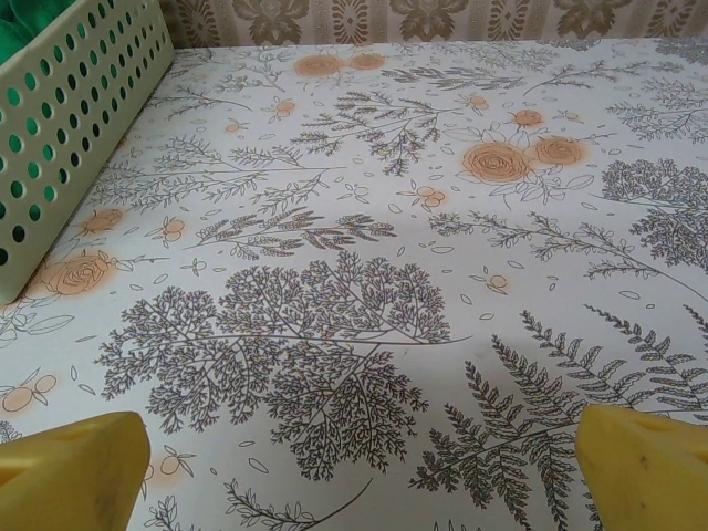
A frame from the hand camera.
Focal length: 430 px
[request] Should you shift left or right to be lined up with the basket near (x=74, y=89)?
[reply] The answer is left.
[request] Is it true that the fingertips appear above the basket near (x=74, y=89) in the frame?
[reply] No.
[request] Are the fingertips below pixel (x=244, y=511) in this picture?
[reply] No.
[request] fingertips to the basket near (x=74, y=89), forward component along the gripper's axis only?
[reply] 19.3 cm or so.
